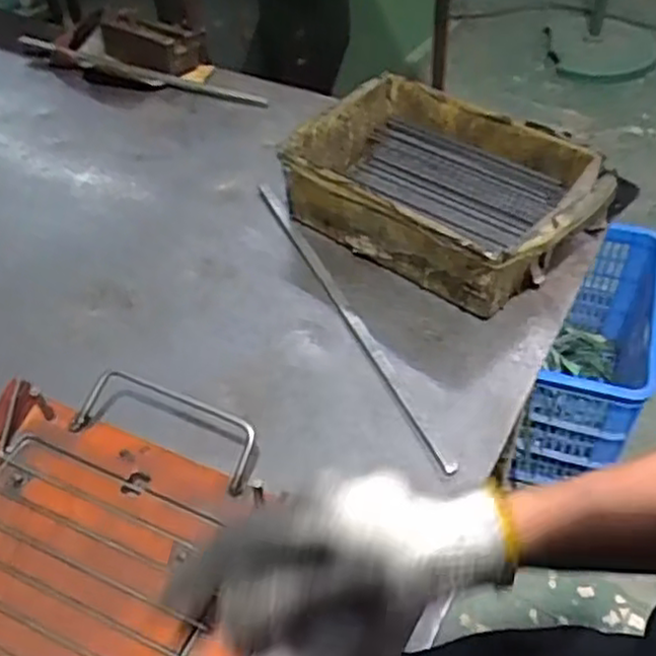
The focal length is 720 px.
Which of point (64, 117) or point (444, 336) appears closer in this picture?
point (444, 336)

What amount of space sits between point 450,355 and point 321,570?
0.27 meters

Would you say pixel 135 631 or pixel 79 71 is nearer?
pixel 135 631

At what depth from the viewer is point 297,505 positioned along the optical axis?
1.121 ft

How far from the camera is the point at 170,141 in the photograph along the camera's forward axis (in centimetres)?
81.3

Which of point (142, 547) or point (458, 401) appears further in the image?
point (458, 401)

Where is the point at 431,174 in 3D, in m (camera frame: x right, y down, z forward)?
(0.098, -0.145, 0.684)

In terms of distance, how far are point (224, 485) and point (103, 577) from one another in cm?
9.2

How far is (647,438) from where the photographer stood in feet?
4.44

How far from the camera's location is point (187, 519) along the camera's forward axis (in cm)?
47.2

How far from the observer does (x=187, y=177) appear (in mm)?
750

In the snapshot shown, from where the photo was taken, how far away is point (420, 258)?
59.5 cm

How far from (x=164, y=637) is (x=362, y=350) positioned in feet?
0.83

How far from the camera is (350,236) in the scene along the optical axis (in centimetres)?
64.8

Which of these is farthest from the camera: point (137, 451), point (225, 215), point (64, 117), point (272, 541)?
point (64, 117)

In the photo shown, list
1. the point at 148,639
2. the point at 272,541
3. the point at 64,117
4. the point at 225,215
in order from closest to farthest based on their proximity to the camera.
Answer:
1. the point at 272,541
2. the point at 148,639
3. the point at 225,215
4. the point at 64,117

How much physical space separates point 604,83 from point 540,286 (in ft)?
5.64

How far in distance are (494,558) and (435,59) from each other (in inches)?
94.33

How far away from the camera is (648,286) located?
1.24m

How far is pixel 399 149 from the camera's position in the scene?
710 mm

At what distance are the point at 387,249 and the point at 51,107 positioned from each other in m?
0.50

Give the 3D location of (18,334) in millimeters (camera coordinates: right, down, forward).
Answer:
(-259, 5, 619)

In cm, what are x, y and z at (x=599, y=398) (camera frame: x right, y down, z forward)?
(40.6, 10.6, 106.6)
